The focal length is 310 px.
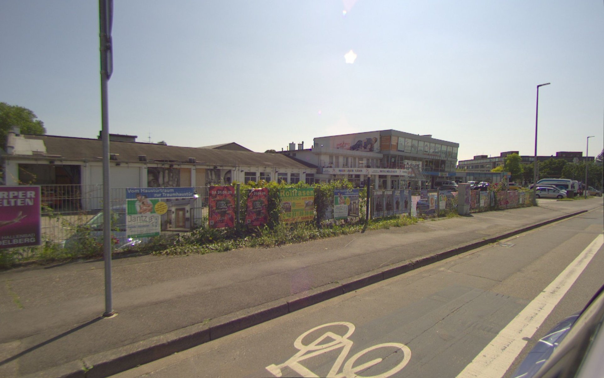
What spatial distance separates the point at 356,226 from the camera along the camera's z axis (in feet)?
29.5

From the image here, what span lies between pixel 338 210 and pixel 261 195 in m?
2.81

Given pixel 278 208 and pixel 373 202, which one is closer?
pixel 278 208

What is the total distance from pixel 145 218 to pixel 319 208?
435 centimetres

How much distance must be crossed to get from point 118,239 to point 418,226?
8.19 meters

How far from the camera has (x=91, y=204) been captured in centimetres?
498

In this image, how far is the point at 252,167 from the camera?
38.6 metres

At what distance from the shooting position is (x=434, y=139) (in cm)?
6588

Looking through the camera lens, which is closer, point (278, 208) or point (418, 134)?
point (278, 208)

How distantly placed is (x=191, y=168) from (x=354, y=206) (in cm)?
1968

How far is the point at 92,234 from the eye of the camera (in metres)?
5.64

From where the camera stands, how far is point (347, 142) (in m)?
62.7

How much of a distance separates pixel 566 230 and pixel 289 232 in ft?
35.8

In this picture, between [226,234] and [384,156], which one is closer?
[226,234]

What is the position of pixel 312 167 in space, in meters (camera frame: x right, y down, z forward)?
(2.06, -2.47, 45.06)

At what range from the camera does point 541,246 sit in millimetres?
8102

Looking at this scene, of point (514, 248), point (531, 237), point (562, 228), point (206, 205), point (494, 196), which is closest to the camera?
point (206, 205)

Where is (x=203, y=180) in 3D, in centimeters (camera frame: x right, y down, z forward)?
(-811, -40, 2686)

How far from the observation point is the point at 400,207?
11.3 meters

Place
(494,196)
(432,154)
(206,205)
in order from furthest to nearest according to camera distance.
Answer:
(432,154) → (494,196) → (206,205)

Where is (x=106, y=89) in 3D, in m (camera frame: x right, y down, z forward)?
(-1.88, -0.91, 3.07)

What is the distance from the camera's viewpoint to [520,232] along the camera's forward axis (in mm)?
10553

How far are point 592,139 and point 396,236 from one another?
57.1 metres
